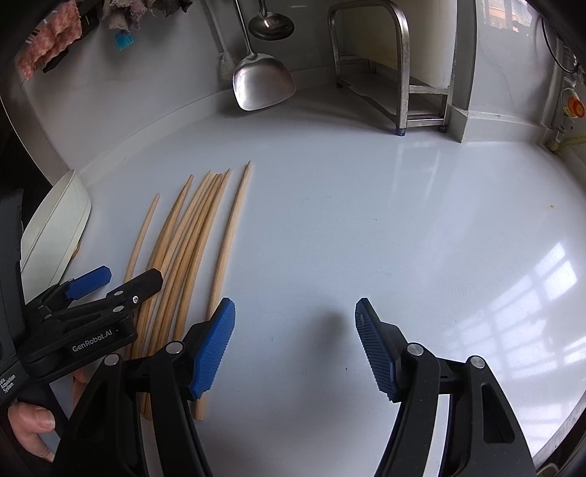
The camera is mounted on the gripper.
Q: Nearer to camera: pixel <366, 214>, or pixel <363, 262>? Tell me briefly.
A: Pixel <363, 262> is closest.
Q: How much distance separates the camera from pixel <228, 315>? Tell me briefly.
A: 10.8 cm from the camera.
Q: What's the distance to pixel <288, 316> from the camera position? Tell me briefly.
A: Estimated at 13.4 cm.
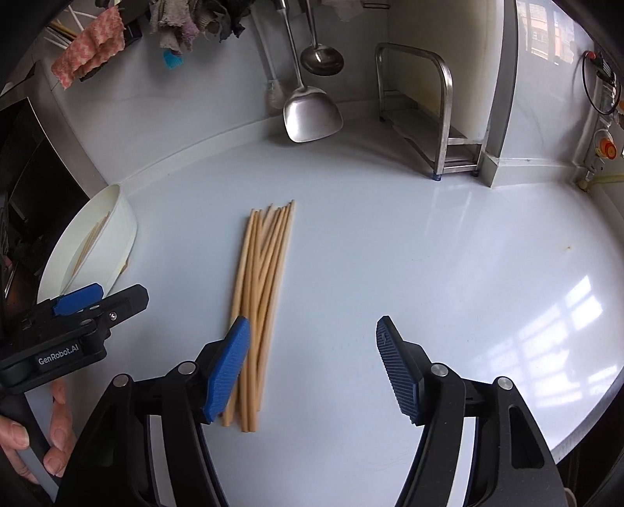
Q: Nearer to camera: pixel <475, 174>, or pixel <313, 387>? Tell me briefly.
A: Pixel <313, 387> is closest.
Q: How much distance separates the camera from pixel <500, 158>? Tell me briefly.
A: 22.6 cm from the camera.
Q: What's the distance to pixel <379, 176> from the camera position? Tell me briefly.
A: Estimated at 29.4 cm.
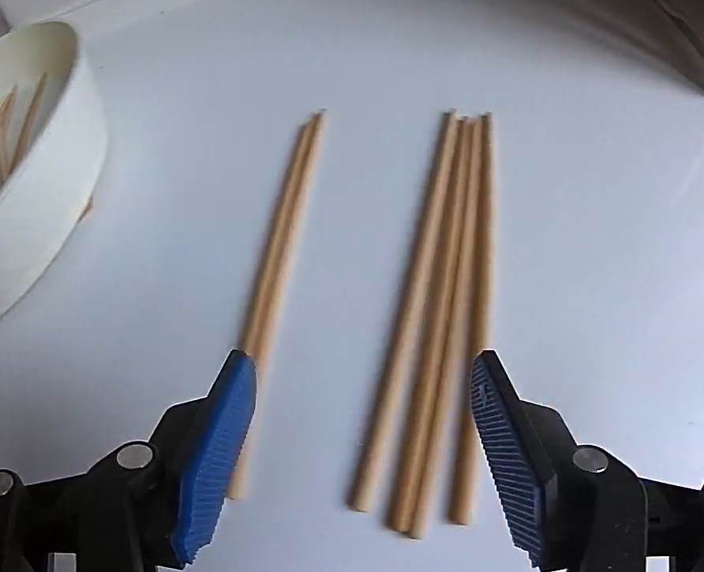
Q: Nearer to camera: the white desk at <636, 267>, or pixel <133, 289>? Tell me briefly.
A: The white desk at <636, 267> is closest.
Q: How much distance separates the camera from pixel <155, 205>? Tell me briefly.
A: 29.2 cm from the camera.
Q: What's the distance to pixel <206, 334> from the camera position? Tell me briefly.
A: Estimated at 24.7 cm.
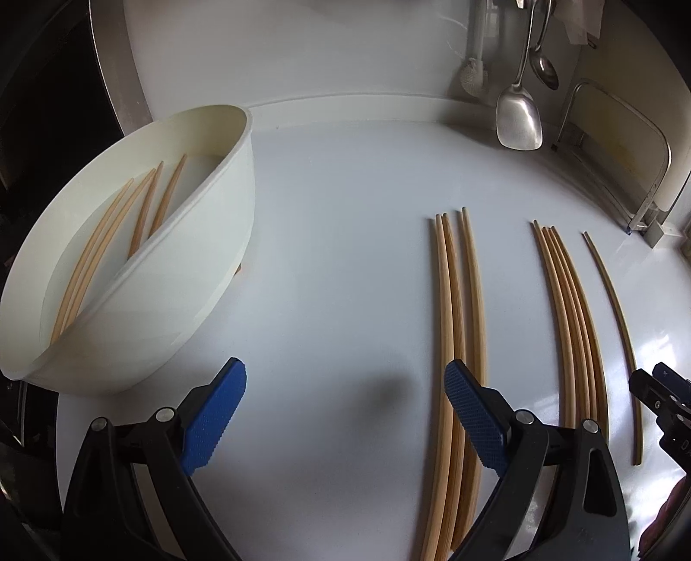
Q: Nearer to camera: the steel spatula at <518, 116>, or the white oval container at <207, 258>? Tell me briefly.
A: The white oval container is closest.
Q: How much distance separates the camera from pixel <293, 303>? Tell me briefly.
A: 15.7 cm from the camera.
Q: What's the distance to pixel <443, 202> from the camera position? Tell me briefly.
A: Estimated at 20.8 cm.
